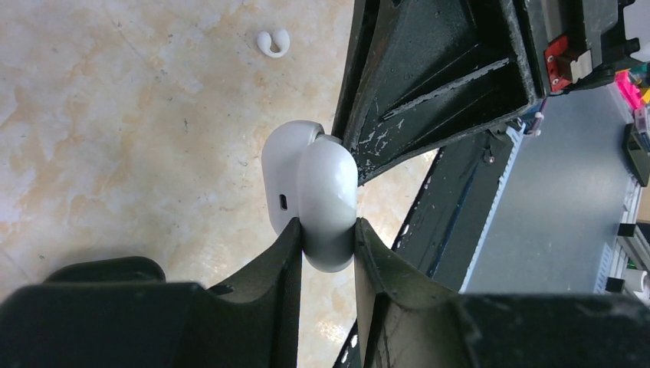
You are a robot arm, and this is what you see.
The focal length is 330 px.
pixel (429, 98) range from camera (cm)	12.4
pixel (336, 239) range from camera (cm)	13.1
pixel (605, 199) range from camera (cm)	65.0
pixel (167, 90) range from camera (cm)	24.1
